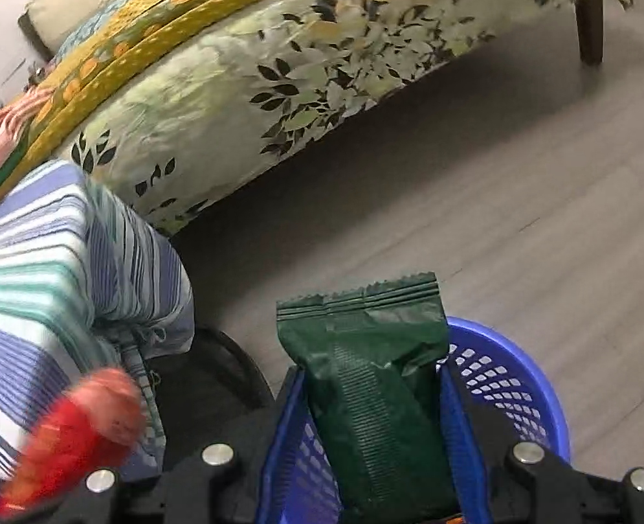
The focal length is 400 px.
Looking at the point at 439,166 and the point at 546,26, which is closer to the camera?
the point at 439,166

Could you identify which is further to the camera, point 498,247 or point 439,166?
point 439,166

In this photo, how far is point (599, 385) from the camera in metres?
0.441

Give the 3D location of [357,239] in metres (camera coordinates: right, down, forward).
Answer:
(0.067, -0.042, 0.753)

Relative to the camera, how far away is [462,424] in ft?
0.278

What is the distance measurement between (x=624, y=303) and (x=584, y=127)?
42.1cm

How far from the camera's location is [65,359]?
229 millimetres

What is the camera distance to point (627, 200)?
1.846 feet

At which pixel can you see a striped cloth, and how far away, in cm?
(33, 309), 23.1 cm

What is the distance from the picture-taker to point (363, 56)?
58.1 cm

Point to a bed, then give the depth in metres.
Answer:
(305, 50), 0.545 metres

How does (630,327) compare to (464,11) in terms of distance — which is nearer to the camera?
(630,327)

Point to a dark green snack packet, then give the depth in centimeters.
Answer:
[379,393], 10.9 centimeters

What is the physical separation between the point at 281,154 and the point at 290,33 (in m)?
0.206

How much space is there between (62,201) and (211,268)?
56.0 centimetres

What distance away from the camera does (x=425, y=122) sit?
86.1 cm

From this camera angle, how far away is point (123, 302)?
1.249 feet

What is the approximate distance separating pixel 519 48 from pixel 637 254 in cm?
71.3

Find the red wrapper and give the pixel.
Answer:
[72, 438]

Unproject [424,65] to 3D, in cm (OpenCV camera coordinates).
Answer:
(17.0, -34.7, 62.2)

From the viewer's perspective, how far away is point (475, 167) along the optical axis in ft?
2.414
